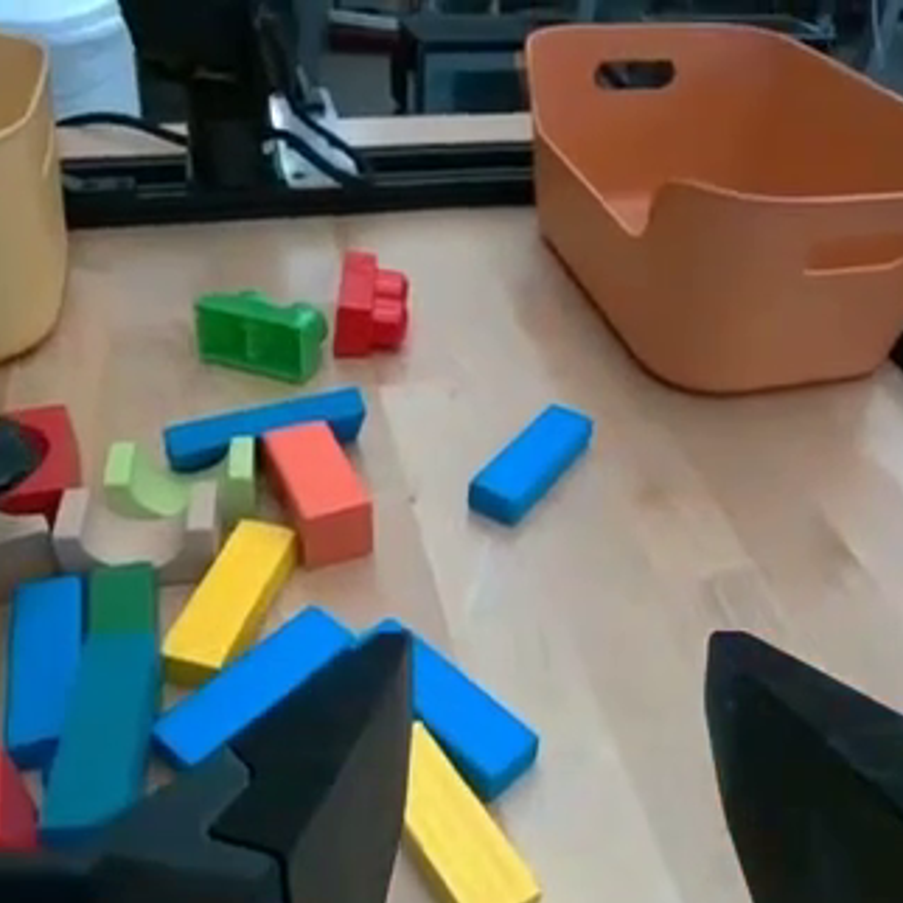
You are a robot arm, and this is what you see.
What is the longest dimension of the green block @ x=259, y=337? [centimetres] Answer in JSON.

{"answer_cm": 6.8}

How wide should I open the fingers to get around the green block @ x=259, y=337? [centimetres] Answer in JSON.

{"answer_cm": 3.7}

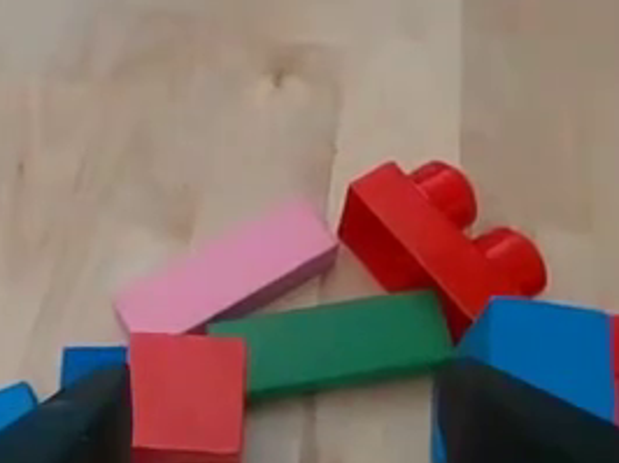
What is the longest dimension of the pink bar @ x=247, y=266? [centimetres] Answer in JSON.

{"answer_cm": 7.5}

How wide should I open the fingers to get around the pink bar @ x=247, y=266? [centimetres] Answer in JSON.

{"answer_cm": 2.6}

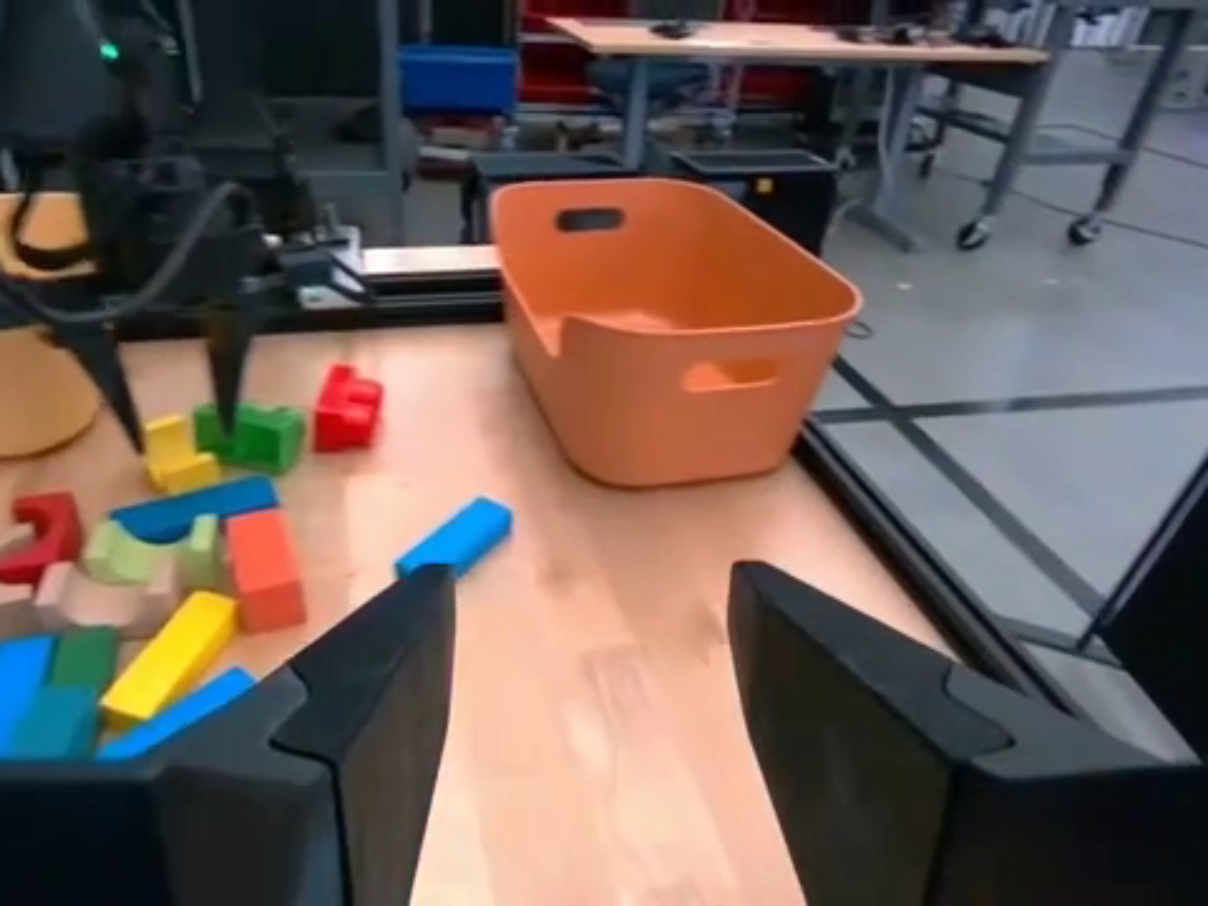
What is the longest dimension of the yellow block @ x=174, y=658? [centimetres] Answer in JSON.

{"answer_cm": 7.5}

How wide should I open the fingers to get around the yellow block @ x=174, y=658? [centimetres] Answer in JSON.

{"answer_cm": 3.0}

